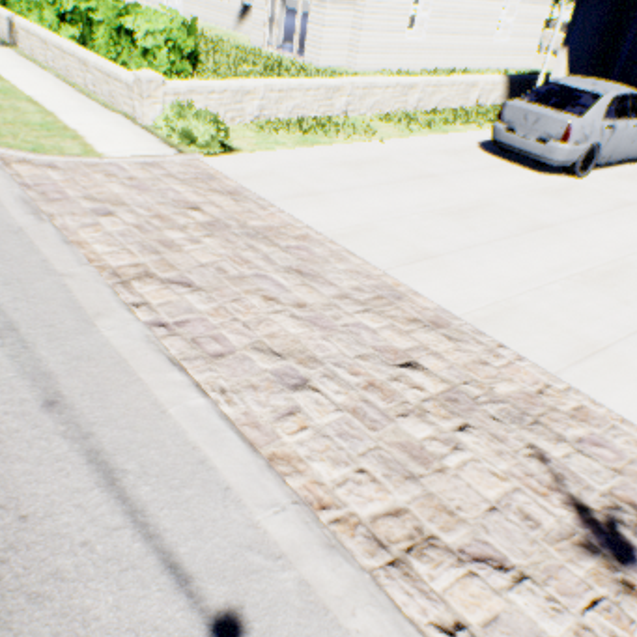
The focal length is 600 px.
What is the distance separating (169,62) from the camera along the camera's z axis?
13265 mm

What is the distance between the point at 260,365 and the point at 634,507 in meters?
3.25

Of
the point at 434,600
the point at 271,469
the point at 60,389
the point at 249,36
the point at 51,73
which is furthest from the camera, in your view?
the point at 249,36

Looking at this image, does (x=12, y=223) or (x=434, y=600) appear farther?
(x=12, y=223)

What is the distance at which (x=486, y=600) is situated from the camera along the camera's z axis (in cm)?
370

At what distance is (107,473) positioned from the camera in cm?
416

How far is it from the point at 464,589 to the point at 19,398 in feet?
12.0

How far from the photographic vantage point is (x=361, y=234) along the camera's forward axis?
340 inches

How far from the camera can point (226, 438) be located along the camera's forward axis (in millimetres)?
4648

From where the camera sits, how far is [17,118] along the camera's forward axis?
1096 cm

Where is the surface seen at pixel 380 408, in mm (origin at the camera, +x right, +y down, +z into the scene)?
(529, 793, 5172)

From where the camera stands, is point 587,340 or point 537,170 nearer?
point 587,340

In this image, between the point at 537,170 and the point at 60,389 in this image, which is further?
the point at 537,170

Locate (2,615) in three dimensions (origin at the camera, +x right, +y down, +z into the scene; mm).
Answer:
(-1769, 1668, 3167)

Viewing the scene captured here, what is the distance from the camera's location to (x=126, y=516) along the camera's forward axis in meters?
3.86

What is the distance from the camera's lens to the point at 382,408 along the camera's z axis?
5.18 m

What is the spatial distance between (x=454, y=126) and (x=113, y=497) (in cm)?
1387

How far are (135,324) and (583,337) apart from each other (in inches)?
194

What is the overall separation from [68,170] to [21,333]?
4.54m

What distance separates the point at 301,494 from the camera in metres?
4.25

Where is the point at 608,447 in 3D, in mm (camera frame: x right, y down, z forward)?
(2502, 1133, 5226)

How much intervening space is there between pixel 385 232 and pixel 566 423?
4.20m

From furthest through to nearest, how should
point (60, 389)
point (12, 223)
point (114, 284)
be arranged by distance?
point (12, 223)
point (114, 284)
point (60, 389)
